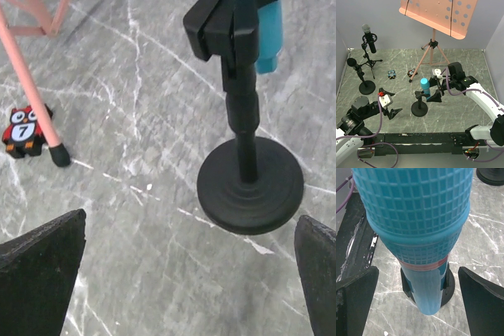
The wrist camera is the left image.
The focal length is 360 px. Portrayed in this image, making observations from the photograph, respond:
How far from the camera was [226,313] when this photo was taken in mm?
316

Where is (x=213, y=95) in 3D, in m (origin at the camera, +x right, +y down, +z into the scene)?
(0.057, -0.089, 0.444)

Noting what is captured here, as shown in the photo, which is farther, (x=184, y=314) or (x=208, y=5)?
(x=184, y=314)

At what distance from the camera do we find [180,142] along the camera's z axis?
0.421 meters

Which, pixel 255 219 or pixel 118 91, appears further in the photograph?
pixel 118 91

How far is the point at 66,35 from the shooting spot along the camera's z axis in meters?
0.572

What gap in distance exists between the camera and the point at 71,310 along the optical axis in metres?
0.353

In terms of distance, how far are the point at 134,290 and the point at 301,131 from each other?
24.5 cm

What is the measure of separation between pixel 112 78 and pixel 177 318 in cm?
32.5

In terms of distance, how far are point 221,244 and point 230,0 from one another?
231 millimetres

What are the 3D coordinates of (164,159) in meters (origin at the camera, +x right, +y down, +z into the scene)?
(-0.004, -0.009, 0.415)

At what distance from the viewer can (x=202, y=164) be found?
38.8cm

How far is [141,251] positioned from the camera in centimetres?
36.6

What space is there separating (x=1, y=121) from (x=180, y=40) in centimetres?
26.9

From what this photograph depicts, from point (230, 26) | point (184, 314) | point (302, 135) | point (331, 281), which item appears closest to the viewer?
point (331, 281)

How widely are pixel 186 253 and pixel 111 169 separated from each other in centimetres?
13.8

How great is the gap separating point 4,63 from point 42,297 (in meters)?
0.542

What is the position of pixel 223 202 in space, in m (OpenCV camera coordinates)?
(0.056, 0.034, 0.356)

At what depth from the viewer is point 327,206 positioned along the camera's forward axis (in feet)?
1.115

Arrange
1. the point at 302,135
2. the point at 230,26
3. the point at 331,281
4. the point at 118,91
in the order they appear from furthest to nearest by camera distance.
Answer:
the point at 118,91 → the point at 302,135 → the point at 230,26 → the point at 331,281

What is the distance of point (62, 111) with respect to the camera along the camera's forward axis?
492mm

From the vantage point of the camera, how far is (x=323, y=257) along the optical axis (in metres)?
0.109

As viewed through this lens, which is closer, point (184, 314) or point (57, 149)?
point (184, 314)
